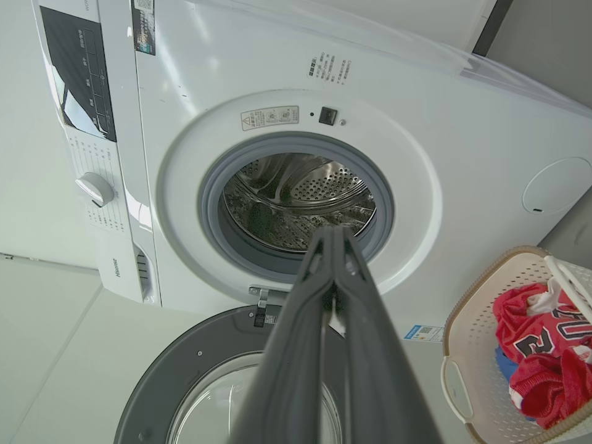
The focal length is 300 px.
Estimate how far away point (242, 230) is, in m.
0.625
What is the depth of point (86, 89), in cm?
37.8
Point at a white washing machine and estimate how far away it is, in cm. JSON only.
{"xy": [270, 119], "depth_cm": 41.9}
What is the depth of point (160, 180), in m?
0.461
